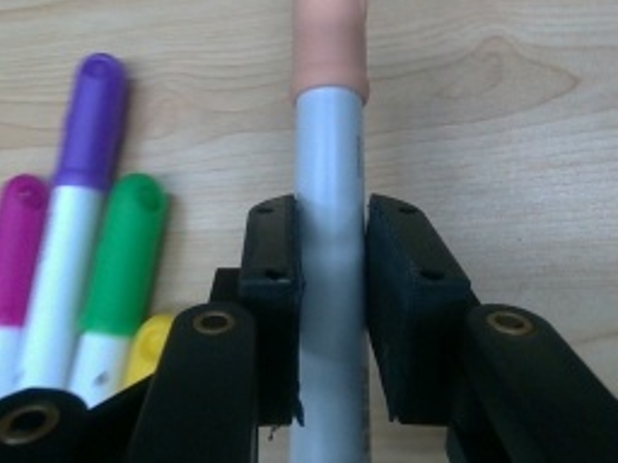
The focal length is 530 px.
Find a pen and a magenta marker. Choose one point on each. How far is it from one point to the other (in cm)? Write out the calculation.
Pen: pixel (92, 129), depth: about 16.1 cm
Magenta marker: pixel (15, 239), depth: about 15.4 cm
Gap across the image: about 4.0 cm
Depth gap = 16.1 - 15.4 = 0.7 cm
Distance = sqrt(gap across the image^2 + depth gap^2) = sqrt(4.0^2 + 0.7^2) = 4.1 cm
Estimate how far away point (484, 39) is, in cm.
15.5
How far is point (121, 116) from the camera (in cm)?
17.6
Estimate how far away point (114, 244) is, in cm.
14.5
